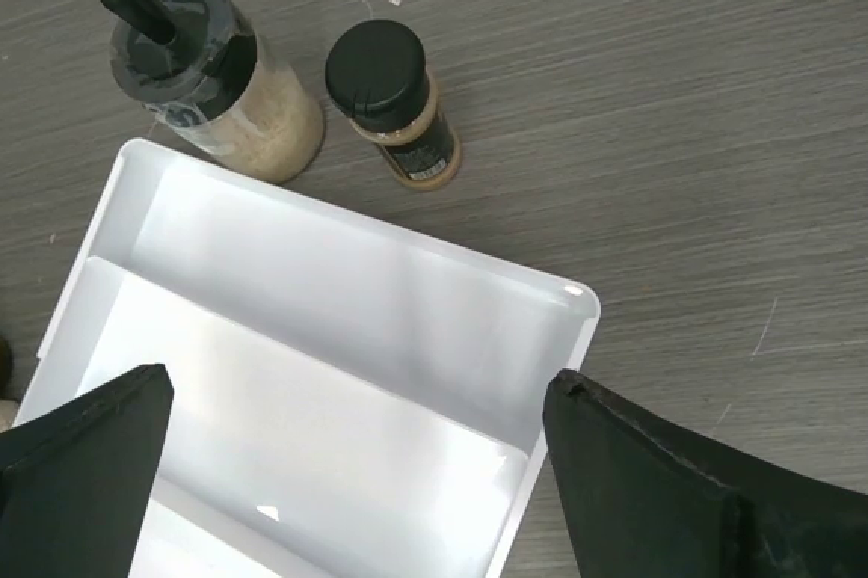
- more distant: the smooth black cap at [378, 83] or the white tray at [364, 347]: the white tray
